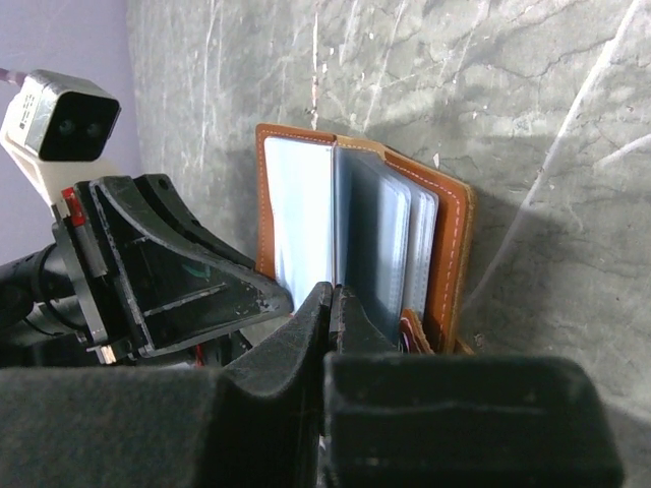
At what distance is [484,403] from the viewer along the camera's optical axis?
1.21 inches

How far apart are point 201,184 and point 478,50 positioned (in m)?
0.31

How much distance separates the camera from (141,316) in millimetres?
237

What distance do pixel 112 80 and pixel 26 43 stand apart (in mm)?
97

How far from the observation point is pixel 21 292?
0.26 metres

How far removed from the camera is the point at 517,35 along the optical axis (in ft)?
0.38

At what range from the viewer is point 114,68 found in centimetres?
61.2

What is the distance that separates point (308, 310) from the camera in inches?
4.57

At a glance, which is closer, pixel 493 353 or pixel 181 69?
pixel 493 353

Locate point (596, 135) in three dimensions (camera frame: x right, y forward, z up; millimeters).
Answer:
(65, 100, 26)

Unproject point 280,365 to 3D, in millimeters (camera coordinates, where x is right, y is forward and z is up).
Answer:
(-8, 81, -22)

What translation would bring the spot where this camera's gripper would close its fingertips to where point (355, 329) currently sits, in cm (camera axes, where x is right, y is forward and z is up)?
(0.3, -4.9, -0.2)

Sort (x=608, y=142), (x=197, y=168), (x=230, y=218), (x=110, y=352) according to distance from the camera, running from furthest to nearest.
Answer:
(x=197, y=168), (x=230, y=218), (x=110, y=352), (x=608, y=142)

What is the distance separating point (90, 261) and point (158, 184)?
6.0 cm

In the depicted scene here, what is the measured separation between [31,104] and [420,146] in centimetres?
20.8

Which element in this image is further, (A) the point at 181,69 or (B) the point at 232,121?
(A) the point at 181,69

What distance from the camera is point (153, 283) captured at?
24.6 centimetres

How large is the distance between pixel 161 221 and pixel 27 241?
1.579ft

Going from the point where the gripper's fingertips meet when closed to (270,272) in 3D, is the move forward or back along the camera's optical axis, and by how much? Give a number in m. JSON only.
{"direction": "forward", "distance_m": 0.092}

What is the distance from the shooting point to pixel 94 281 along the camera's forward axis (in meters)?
0.24

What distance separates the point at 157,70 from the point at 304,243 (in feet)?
1.24

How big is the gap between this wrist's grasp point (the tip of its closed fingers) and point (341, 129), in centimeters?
8.1

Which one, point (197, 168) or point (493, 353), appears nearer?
point (493, 353)

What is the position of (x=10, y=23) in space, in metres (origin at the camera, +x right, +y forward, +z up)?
(-0.376, 0.548, 0.264)

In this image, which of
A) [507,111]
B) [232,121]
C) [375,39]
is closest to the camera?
[507,111]

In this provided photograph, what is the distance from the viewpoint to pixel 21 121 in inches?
9.48

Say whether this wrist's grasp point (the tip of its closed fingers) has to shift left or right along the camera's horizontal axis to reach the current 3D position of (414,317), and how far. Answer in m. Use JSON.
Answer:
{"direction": "right", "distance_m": 0.026}
